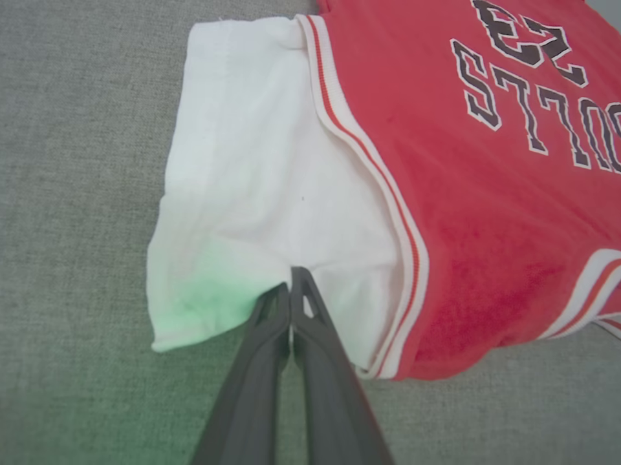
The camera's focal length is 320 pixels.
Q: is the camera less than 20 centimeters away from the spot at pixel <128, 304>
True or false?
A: True
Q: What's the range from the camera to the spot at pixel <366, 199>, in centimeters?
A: 12.7 centimeters
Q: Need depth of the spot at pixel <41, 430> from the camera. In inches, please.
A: 3.6 inches
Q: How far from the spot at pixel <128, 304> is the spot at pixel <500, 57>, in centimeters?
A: 23.2 centimeters
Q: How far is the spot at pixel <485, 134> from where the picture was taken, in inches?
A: 6.3 inches
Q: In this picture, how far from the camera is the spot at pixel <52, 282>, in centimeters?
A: 10.1 centimeters
